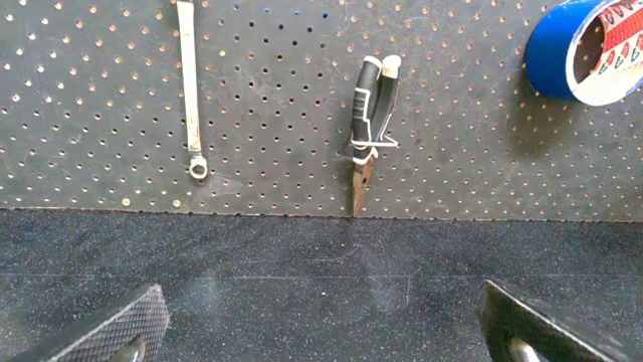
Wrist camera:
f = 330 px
In the pointing direction, the distance still to close between the jaws and the silver wrench is 8.9 inches.
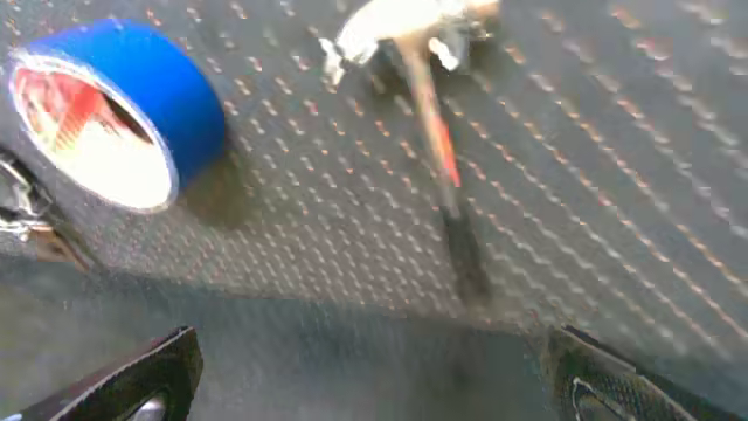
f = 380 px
In the pointing direction, the distance still to close between the jaws and the blue tape roll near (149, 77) is 5.1 inches.
